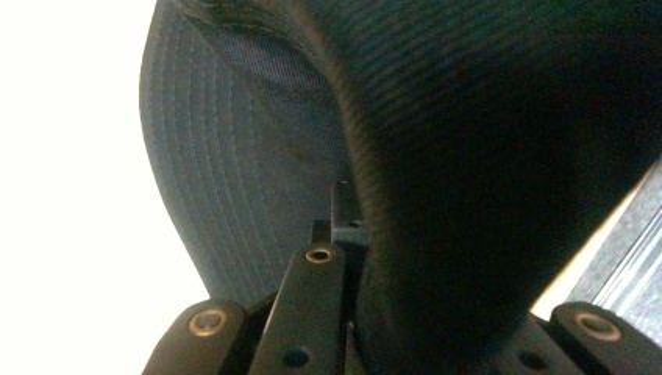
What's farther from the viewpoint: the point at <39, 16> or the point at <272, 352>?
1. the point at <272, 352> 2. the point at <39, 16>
2
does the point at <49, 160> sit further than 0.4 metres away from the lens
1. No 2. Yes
1
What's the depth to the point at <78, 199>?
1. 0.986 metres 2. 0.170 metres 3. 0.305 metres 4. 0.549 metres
2
